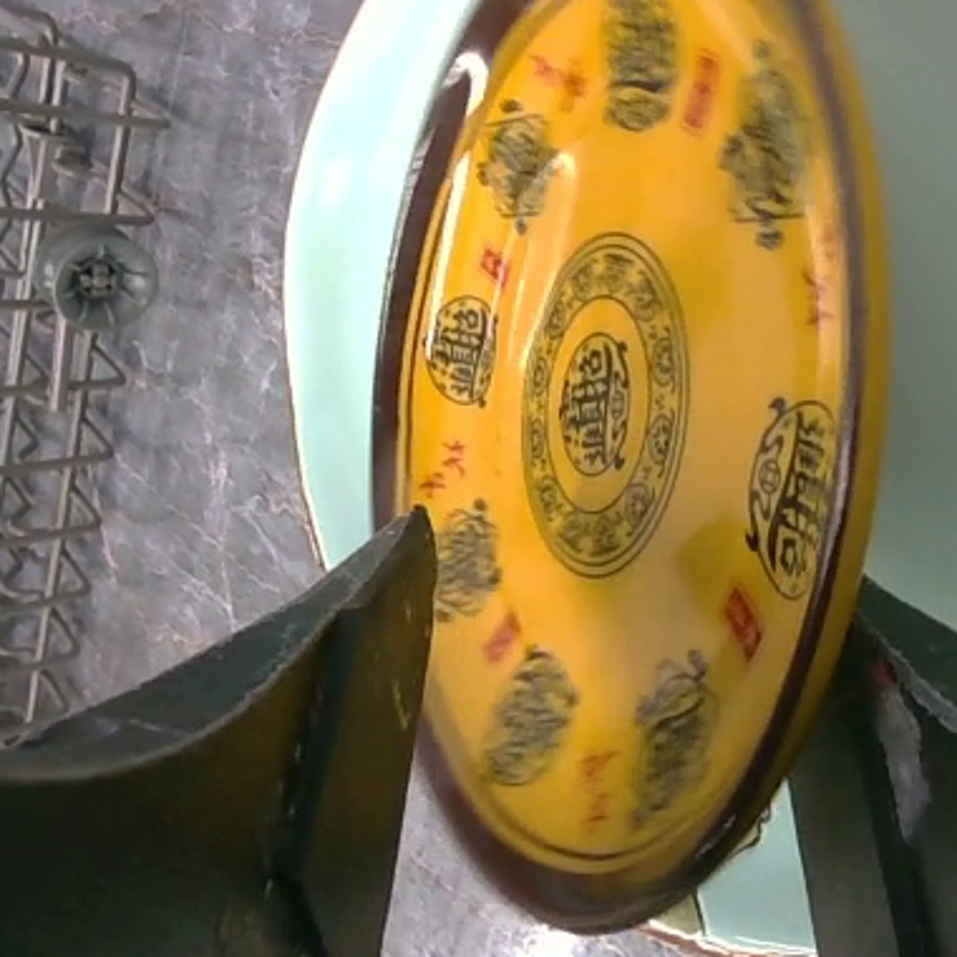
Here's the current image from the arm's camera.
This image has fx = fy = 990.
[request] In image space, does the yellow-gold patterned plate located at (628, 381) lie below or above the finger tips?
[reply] above
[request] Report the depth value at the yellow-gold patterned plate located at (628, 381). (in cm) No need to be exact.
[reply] 15cm
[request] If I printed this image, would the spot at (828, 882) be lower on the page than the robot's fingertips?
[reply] yes
